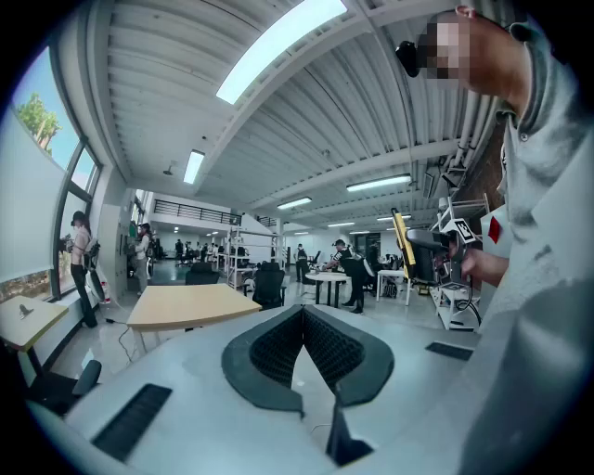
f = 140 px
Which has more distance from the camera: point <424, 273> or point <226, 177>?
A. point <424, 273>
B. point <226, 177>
B
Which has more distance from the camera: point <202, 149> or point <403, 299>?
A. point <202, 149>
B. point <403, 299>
B
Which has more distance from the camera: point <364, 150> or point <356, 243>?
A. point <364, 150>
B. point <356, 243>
B
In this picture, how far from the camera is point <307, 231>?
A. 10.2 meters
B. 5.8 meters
B
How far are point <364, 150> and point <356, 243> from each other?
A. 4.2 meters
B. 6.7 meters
A
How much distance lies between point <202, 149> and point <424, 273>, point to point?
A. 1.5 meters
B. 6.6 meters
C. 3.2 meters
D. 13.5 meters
C
